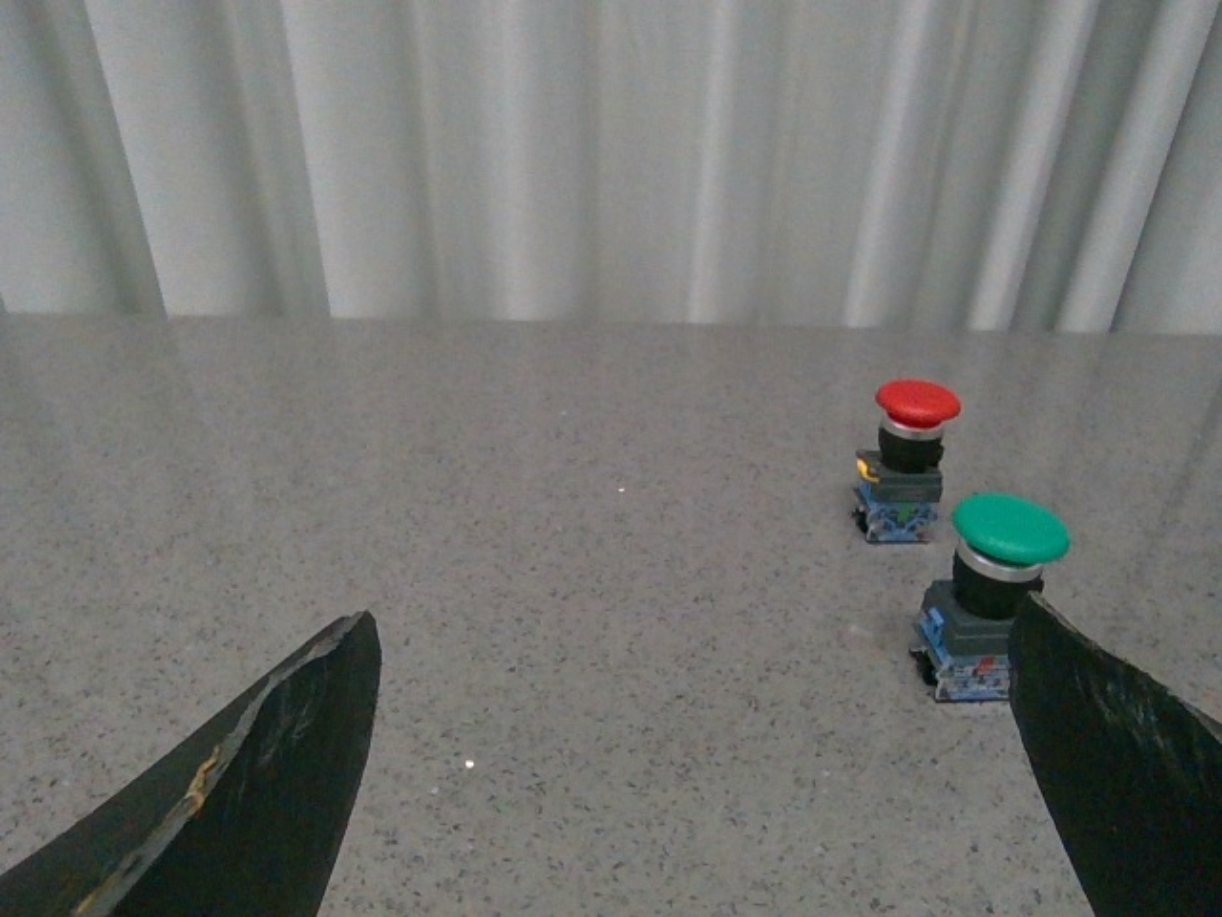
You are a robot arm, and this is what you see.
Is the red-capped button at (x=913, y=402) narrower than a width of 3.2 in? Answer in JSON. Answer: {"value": true}
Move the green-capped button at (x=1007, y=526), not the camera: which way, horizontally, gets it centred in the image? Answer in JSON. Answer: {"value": "left"}
